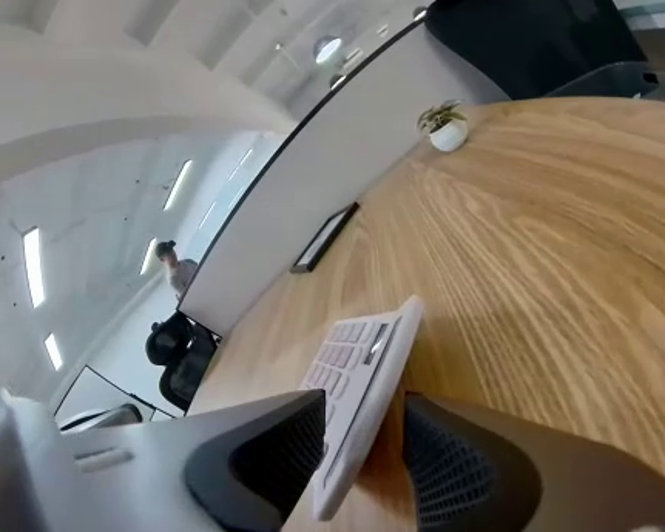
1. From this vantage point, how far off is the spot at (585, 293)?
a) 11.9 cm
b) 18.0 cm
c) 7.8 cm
c
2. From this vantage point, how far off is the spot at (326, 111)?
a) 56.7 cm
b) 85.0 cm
a
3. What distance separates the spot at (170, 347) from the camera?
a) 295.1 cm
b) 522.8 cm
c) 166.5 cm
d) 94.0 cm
d
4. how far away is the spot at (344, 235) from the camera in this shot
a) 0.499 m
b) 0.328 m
a
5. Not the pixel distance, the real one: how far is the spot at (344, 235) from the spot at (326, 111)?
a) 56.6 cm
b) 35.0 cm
b
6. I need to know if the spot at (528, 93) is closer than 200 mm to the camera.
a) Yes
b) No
b
